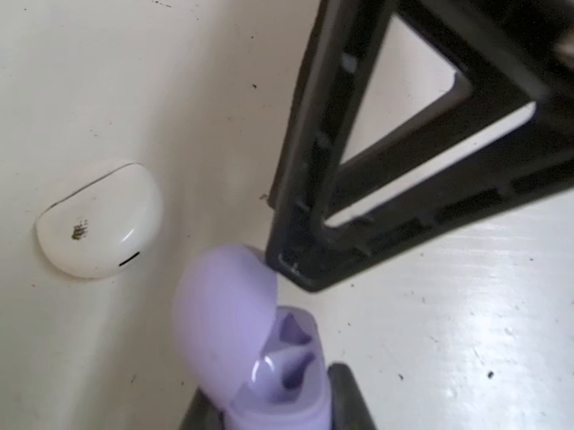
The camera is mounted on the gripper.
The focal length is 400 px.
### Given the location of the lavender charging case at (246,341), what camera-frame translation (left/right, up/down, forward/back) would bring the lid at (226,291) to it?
0.005 m right, 0.007 m down, 0.007 m back.

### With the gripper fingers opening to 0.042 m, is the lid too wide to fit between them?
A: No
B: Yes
A

